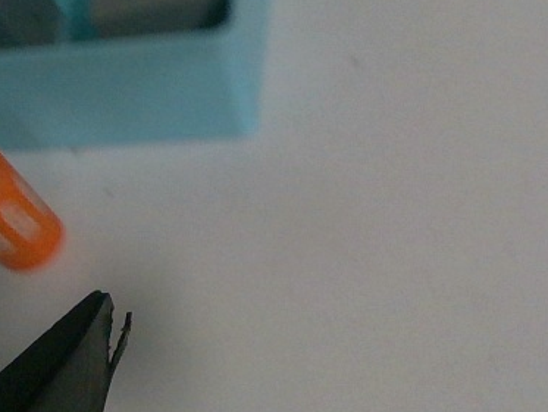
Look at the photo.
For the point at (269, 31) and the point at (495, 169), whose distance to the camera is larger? The point at (269, 31).
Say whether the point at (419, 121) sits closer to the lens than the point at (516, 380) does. No.
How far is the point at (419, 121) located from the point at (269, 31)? approx 6.0 inches
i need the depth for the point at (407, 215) Approximately 14.4 inches.
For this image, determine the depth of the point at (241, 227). Estimated at 15.0 inches.
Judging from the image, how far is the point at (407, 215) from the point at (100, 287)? I'd say 7.8 inches.
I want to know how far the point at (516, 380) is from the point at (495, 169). Estimated: 5.2 inches.
